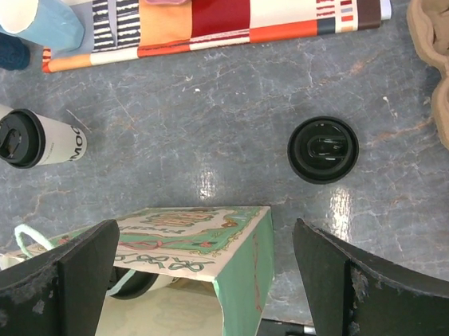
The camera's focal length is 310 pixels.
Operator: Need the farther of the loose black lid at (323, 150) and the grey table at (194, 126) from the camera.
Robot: the grey table
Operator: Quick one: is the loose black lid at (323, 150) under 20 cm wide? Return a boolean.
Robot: true
